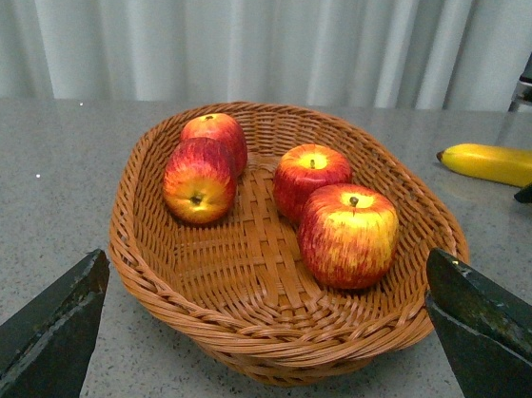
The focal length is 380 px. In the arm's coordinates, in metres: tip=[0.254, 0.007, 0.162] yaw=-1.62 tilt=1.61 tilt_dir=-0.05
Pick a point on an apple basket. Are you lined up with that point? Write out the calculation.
Apple basket: at (209, 316)
Where the gripper would land if lowered straight down: below the picture
Offset right in the picture ≈ -0.016 m
Offset up in the picture ≈ 0.052 m
Picture right, in the arm's axes = (cos(yaw), sin(yaw)) = (cos(-1.62), sin(-1.62)) = (-0.049, -0.999)
Picture up, in the arm's axes = (-sin(yaw), cos(yaw)) = (0.999, -0.049)
Move = offset right × picture right + offset up × picture up = -0.016 × (-0.049, -0.999) + 0.052 × (0.999, -0.049) = (0.053, 0.013) m
New position = tip + move = (0.254, 0.007) + (0.053, 0.013) = (0.307, 0.020) m
Distance to move = √(0.053² + 0.013²) = 0.055 m
Lined up (within 0.02 m)? 0.055 ≥ 0.02, so no
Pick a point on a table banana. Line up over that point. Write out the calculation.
Table banana: at (489, 162)
Where the gripper would land if lowered straight down: below the picture
Offset right in the picture ≈ 0.298 m
Offset up in the picture ≈ 0.313 m
Picture right, in the arm's axes = (cos(yaw), sin(yaw)) = (cos(-1.62), sin(-1.62)) = (-0.049, -0.999)
Picture up, in the arm's axes = (-sin(yaw), cos(yaw)) = (0.999, -0.049)
Move = offset right × picture right + offset up × picture up = 0.298 × (-0.049, -0.999) + 0.313 × (0.999, -0.049) = (0.298, -0.313) m
New position = tip + move = (0.254, 0.007) + (0.298, -0.313) = (0.552, -0.306) m
Distance to move = √(0.298² + (-0.313)²) = 0.432 m
Lined up before moving (within 0.02 m)? 0.432 ≥ 0.02, so no
